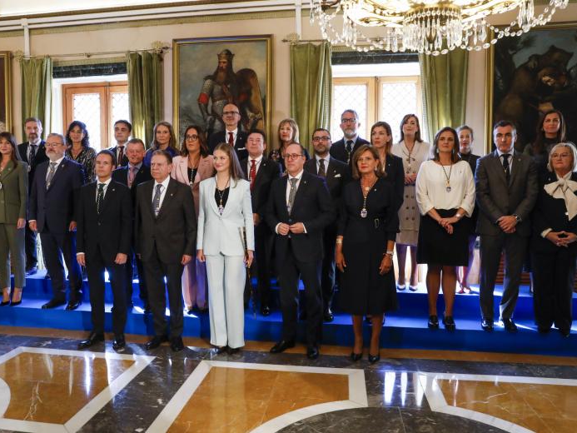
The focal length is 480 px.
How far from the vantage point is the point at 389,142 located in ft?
13.8

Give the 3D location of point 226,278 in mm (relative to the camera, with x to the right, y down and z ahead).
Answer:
(-508, 504, 3909)

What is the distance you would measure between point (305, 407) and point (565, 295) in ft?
7.97

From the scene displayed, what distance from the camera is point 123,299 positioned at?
13.5 ft

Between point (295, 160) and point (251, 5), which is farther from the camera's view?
point (251, 5)

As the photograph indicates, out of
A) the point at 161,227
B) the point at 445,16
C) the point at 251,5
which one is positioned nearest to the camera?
the point at 445,16

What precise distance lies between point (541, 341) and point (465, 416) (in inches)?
58.0

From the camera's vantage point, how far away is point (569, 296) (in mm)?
3994

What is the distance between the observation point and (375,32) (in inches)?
233

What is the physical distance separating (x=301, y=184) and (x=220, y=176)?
26.0 inches

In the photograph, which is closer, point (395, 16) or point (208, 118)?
point (395, 16)

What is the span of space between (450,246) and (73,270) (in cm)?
349

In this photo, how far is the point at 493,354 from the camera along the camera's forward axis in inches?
159

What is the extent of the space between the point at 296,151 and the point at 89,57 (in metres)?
4.29

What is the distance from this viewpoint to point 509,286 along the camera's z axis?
408 centimetres

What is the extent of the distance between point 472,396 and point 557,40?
4281 millimetres

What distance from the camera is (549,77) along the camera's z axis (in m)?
5.50

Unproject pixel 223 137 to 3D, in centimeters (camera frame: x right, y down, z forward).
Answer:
(-66, -80, 489)

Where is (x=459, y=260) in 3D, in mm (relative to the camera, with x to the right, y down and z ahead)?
(1393, 357, 3957)

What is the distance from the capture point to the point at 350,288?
12.3ft

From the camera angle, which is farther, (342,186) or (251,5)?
(251,5)

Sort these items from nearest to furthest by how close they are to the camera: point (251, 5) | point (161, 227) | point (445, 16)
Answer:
1. point (445, 16)
2. point (161, 227)
3. point (251, 5)

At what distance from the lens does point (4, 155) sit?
15.7 ft
